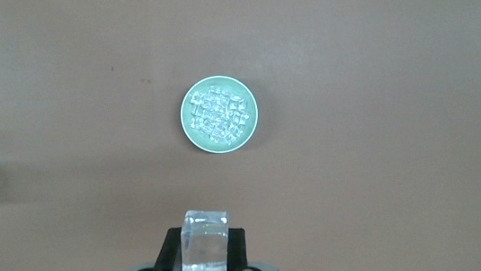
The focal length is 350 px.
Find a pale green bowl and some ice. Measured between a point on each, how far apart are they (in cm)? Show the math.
Pale green bowl: at (227, 83), depth ~ 62.3 cm
Ice: at (205, 229), depth ~ 14.6 cm
Offset across the image ~ 11.2 cm
Depth offset = 62.3 - 14.6 = 47.7 cm
Total distance = sqrt(offset across the image**2 + depth offset**2) = sqrt(11.2**2 + 47.7**2) = 49.0 cm
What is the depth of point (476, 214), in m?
0.68
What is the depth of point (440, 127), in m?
0.67
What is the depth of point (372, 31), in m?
0.65
